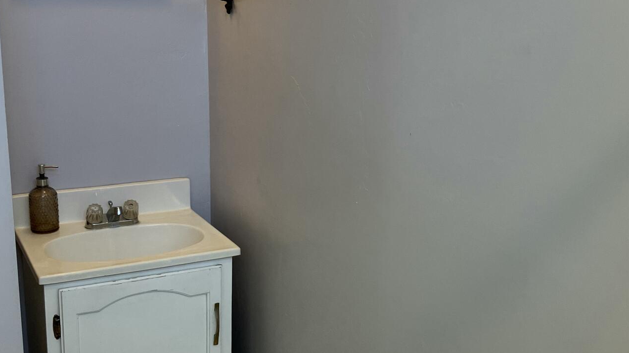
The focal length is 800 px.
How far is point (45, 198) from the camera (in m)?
2.14
